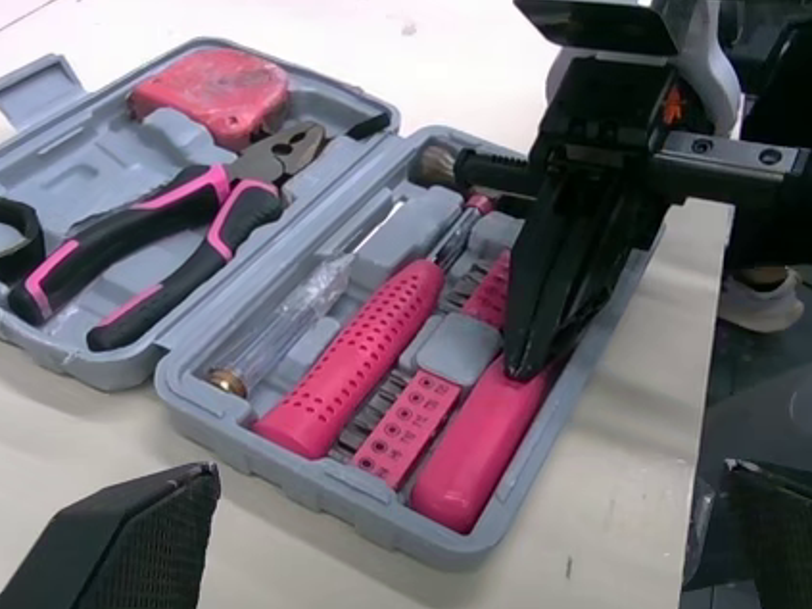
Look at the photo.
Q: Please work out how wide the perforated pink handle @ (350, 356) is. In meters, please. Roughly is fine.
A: 0.02 m
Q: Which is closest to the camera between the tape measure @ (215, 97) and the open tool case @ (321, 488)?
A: the open tool case
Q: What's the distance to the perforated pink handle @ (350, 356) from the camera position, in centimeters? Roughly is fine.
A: 25 cm
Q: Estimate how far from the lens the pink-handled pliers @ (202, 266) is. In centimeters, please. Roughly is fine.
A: 27 cm
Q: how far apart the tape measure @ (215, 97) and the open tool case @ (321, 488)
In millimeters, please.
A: 216 mm
